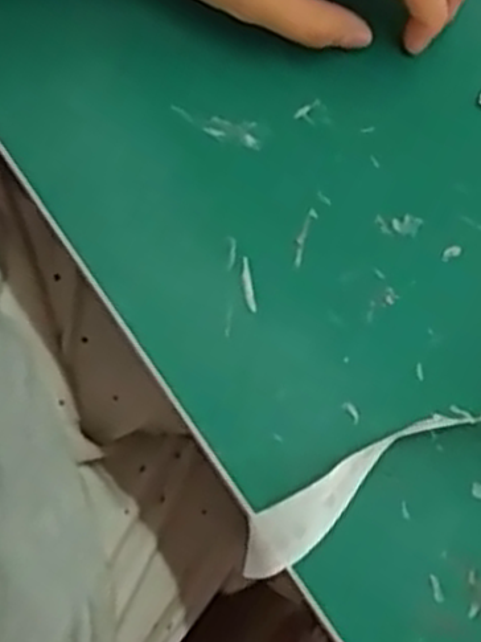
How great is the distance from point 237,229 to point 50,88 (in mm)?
90

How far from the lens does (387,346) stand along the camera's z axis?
0.348 m

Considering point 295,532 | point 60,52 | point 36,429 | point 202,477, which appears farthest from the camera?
point 202,477

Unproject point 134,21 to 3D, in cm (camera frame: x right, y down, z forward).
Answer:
(-4.2, -11.6, 36.5)

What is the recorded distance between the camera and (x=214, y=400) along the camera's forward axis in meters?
0.342

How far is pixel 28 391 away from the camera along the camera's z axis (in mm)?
496

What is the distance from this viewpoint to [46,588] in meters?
0.489

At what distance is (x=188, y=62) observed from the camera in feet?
1.197

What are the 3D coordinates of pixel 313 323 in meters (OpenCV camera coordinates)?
(0.026, 0.000, 0.348)

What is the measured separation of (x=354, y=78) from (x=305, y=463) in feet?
0.478

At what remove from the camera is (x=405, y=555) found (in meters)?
0.333

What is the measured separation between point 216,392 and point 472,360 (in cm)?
9.1

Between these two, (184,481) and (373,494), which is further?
(184,481)

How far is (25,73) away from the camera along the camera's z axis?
0.359 m

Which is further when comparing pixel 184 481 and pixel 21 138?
pixel 184 481

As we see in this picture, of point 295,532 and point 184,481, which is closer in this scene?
point 295,532

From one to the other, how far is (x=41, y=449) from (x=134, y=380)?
0.197 feet

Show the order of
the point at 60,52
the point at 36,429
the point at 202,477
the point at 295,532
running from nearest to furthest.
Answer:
the point at 295,532
the point at 60,52
the point at 36,429
the point at 202,477

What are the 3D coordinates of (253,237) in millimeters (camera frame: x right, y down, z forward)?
(5, -31, 353)

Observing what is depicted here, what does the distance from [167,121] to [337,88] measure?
0.221 feet

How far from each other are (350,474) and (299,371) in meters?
0.040

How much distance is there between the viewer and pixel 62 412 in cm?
50.1

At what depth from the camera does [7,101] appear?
1.171ft
